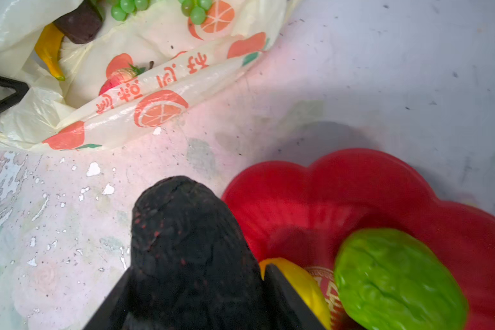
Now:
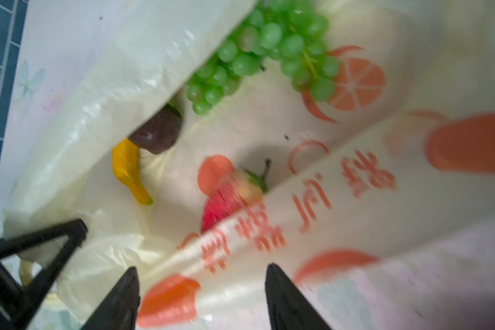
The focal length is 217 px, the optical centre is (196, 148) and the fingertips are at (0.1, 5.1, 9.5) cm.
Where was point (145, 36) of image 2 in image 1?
out of view
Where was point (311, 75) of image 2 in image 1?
[193, 4]
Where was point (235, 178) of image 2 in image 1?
[127, 68]
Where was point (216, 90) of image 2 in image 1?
out of view
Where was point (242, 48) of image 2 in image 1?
out of view
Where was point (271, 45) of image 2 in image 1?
out of view
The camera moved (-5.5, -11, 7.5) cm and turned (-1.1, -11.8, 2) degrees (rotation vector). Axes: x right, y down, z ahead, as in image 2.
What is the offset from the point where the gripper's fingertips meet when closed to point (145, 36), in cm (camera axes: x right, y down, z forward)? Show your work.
In image 1: out of view, so can't triangulate
Depth by eye: about 13.6 cm
Right of the camera: about -3.2 cm
Down from the camera: about -6.6 cm
Offset = (right, down, depth) - fingertips = (-3.2, -6.6, 13.6) - (0.1, 5.1, 9.5) = (-3.3, -11.7, 4.1) cm
Would closing now pinch that exact spot? no
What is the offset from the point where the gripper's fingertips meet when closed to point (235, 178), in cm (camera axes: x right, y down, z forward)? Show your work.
In image 1: (127, 68)
Lens distortion: small, but non-square pixels can throw off triangulation
Depth by eye: about 17.6 cm
Right of the camera: about 3.2 cm
Down from the camera: about 2.2 cm
Offset = (right, down, depth) - fingertips = (3.2, 2.2, 17.6) - (0.1, 5.1, 9.5) = (3.1, -2.9, 8.1) cm
Would closing now pinch that exact spot? no
